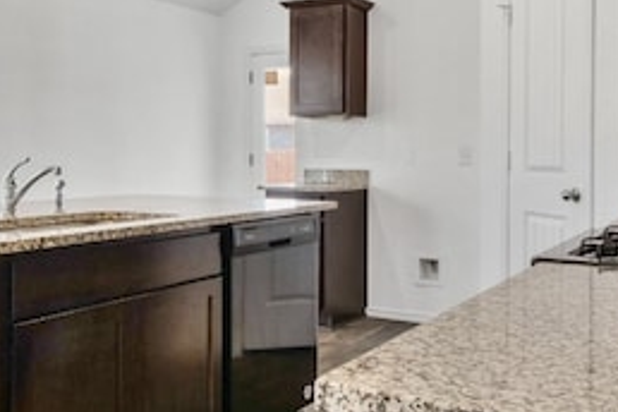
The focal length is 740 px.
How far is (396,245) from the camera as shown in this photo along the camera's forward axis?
5036 mm

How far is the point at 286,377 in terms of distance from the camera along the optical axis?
3.14 m

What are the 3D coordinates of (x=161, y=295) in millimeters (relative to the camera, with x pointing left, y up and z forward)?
(482, -287, 2446)

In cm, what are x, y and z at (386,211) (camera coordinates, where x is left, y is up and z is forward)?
(-53, -3, 506)

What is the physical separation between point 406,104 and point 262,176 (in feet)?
7.30

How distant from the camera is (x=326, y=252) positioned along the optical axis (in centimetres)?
485

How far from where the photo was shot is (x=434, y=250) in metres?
4.90

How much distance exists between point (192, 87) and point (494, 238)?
12.7 ft

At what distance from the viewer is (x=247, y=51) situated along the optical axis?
6.99m

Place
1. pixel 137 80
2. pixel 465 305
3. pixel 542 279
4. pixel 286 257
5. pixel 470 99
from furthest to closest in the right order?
pixel 137 80 → pixel 470 99 → pixel 286 257 → pixel 542 279 → pixel 465 305

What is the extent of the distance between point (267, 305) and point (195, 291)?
0.44 metres

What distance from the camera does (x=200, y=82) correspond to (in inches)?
275

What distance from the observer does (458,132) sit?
4787mm

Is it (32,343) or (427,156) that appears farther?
(427,156)

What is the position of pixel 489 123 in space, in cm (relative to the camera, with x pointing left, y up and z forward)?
(-94, 44, 384)

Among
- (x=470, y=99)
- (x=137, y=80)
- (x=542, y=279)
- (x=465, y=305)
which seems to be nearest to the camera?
(x=465, y=305)

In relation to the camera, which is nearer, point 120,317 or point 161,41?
point 120,317

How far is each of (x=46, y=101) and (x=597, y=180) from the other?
409 centimetres

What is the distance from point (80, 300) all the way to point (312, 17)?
330 centimetres

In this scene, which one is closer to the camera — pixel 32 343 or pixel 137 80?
pixel 32 343

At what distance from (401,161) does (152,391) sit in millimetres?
2938

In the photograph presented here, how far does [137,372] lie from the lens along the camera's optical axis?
2.37 metres

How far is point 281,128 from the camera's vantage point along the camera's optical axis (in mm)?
6781
